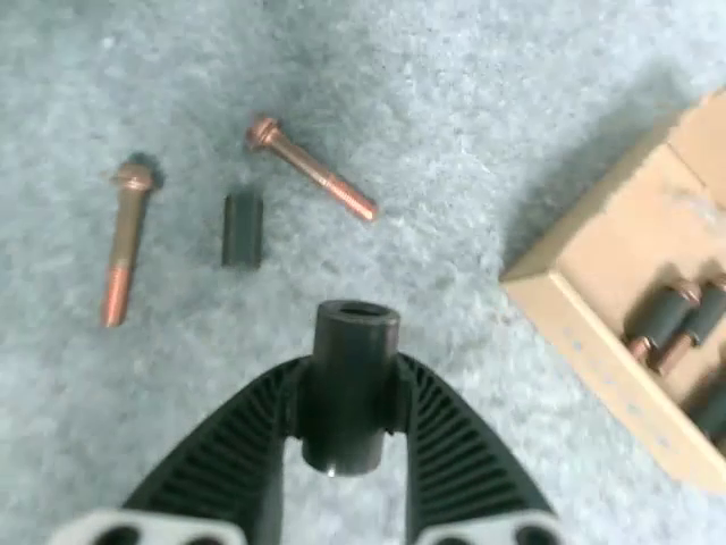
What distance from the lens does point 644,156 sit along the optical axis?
259 millimetres

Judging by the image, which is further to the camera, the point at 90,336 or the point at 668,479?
the point at 668,479

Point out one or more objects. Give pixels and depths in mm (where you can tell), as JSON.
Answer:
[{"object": "black sleeve", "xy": [354, 338], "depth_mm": 113}, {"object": "box", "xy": [590, 308]}]

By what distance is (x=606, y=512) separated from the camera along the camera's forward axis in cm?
27.3

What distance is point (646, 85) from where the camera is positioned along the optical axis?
0.309 meters

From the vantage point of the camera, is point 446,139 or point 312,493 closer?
point 312,493

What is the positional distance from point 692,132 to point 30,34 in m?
0.345

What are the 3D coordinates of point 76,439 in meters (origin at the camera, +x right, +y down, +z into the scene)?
(-0.128, 0.071, 0.219)

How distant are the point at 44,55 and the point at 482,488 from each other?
263 mm

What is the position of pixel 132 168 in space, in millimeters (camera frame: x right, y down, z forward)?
(-108, -46, 227)

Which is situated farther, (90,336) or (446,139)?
(446,139)

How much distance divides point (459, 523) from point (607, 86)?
29.6cm

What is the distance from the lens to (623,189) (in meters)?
0.243

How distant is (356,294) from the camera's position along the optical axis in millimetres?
254

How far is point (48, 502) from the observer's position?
21.4cm

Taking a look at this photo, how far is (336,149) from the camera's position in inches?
10.23

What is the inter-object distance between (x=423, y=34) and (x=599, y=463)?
0.818ft

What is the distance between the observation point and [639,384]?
0.232m
